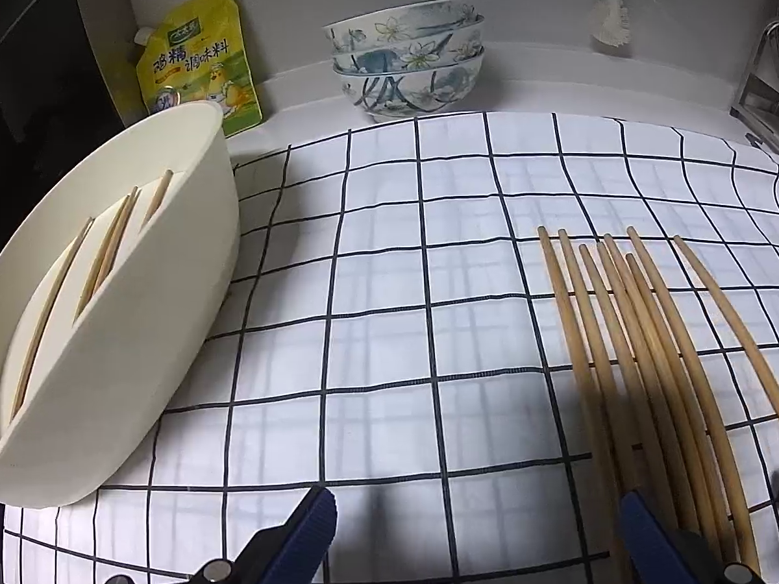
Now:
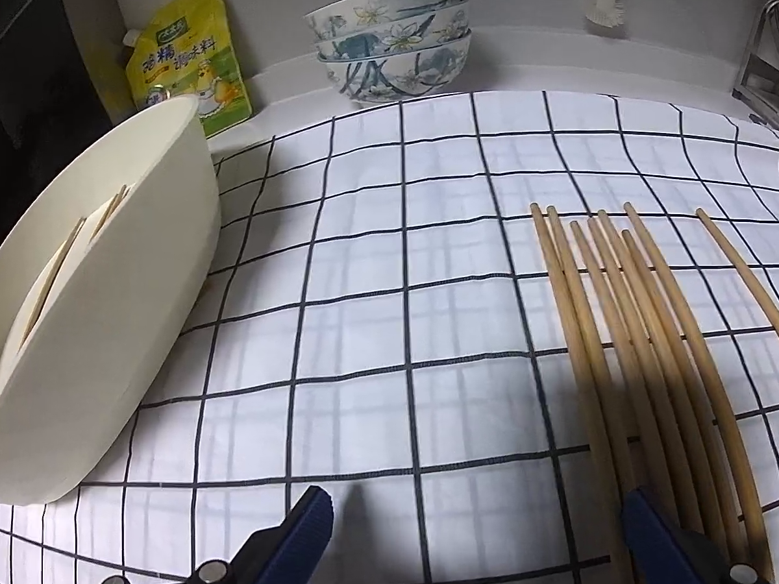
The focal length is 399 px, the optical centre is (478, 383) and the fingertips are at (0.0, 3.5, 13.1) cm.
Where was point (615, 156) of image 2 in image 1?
[619, 179]
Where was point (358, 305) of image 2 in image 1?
[384, 319]
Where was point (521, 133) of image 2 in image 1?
[532, 154]
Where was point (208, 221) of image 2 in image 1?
[232, 230]
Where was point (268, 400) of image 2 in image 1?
[299, 408]
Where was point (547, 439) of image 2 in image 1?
[560, 447]
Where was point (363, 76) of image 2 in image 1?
[380, 90]
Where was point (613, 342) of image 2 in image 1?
[618, 360]
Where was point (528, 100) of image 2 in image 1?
[538, 122]
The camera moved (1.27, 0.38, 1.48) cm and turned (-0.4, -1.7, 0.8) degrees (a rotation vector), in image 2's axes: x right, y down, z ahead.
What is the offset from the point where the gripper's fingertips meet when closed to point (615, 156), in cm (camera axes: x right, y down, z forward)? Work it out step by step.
Match in image 1: (619, 179)
Lens distortion: too large to triangulate
Depth ≈ 21.0 cm
Right of the camera ≈ 8.5 cm
Down from the camera ≈ -14.3 cm
From the fingertips = (right, down, depth) - fingertips = (8.5, -14.3, 21.0) - (0.0, 3.5, 13.1) = (8.5, -17.8, 7.9) cm
Would the fingertips close on that exact spot? no
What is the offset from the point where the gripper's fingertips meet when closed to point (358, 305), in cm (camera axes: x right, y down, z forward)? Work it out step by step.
Match in image 1: (384, 319)
Lens distortion: small
Corrected for the turn = (384, 319) rotated by (0.4, 1.7, -0.8) degrees = (395, 318)
Parallax in x = 395 - 358 = 37 px
Pixels from centre = 395 - 478 = -83 px
Depth = (focal length * move right - pixels from centre * move ahead) / parallax = (399 * 1.27 - (-83) * 1.48) / 37 = (506.73 - (-122.84)) / 37 = 629.57 / 37 = 17.0 cm
Right of the camera ≈ -5.4 cm
Down from the camera ≈ -3.5 cm
From the fingertips = (right, down, depth) - fingertips = (-5.4, -3.5, 17.0) - (0.0, 3.5, 13.1) = (-5.4, -7.0, 3.9) cm
Would the fingertips close on that exact spot? no
